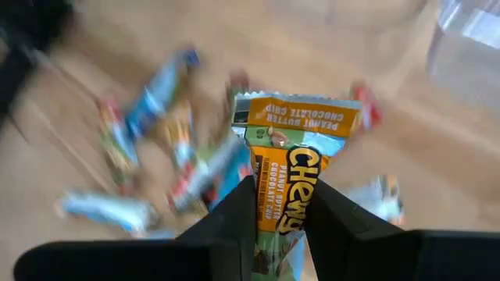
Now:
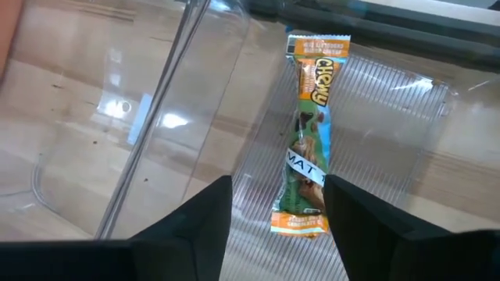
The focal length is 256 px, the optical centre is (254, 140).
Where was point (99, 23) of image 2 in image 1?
out of view
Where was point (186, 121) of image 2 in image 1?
out of view
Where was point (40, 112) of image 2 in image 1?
out of view
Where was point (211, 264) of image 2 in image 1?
on the gripper
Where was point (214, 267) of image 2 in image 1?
on the gripper
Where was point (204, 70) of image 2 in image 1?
out of view
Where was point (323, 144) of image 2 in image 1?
out of view
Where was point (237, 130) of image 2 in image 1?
out of view
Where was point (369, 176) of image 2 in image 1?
out of view
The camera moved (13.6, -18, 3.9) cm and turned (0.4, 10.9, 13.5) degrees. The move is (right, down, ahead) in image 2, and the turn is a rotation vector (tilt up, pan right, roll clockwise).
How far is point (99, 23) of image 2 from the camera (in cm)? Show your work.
In image 1: out of view, so can't triangulate
Depth by eye: about 24.2 cm
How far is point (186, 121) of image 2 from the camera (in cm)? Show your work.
In image 1: out of view, so can't triangulate
Depth by eye: about 21.4 cm
